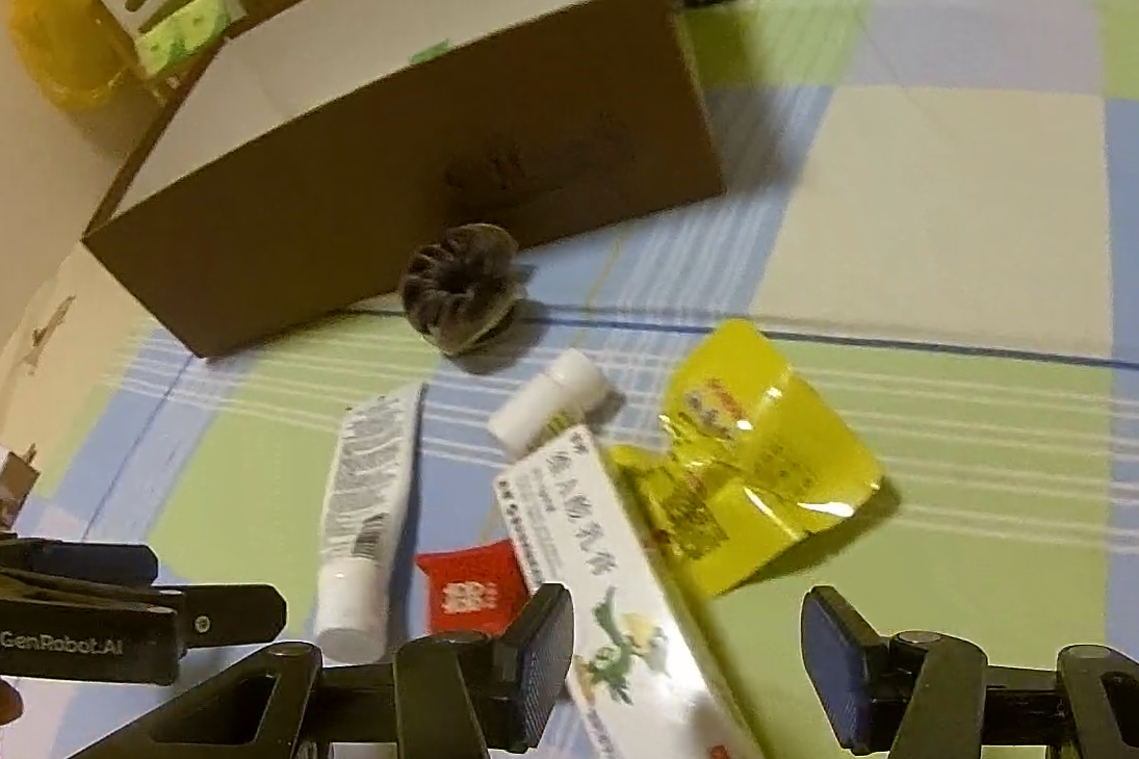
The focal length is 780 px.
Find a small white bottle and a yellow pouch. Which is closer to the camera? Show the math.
Small white bottle: at (570, 389), depth: about 29.7 cm
Yellow pouch: at (760, 469), depth: about 25.3 cm
Depths: 25.3 < 29.7
Closer: yellow pouch
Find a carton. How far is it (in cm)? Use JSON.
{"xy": [494, 66], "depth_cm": 29.3}
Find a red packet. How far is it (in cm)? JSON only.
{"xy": [477, 591], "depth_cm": 25.3}
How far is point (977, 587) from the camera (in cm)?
23.1
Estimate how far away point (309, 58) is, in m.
0.502
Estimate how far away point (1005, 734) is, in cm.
8.5
